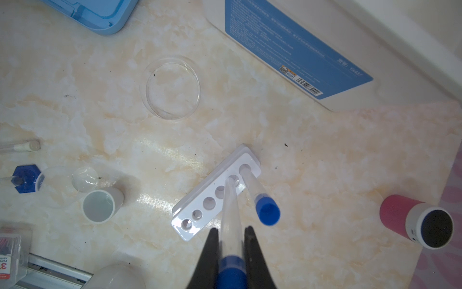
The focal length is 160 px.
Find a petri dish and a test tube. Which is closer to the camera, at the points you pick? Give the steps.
Petri dish: pixel (170, 84), depth ≈ 26.4 cm
Test tube: pixel (268, 212), depth ≈ 11.0 cm
Compare the depths: 11.0 < 26.4
Answer: test tube
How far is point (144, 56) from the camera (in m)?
0.260
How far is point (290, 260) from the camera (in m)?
0.285
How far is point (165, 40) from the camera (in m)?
0.262
